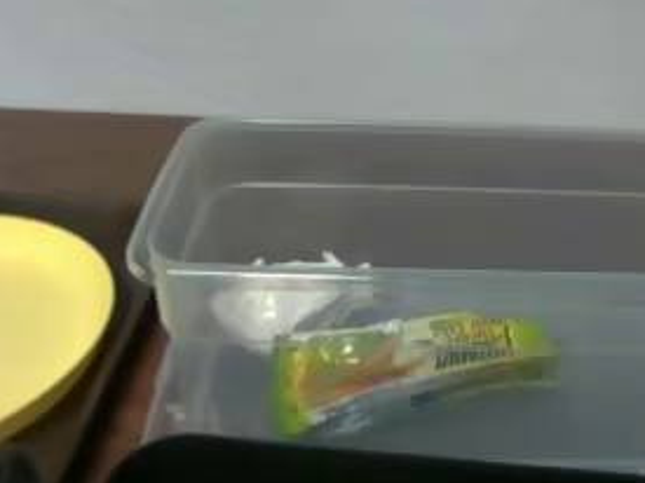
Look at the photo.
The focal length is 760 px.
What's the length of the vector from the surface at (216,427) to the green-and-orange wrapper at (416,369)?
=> 8.5 centimeters
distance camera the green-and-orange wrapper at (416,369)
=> 31.7 centimeters
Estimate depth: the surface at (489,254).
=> 38.5 centimeters
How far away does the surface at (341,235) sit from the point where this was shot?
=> 37.9 centimeters
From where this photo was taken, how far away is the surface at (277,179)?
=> 36.6 centimeters
